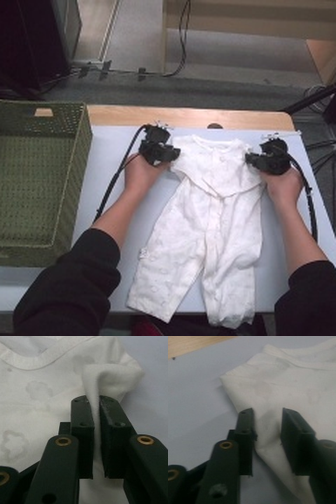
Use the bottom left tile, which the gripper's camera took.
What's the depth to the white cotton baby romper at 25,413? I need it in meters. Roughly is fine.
0.10 m.

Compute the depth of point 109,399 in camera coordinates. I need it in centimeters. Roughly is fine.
10 cm.

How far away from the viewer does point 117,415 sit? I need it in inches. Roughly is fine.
3 in.

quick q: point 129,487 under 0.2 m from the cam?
Yes.

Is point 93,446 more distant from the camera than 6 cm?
Yes.

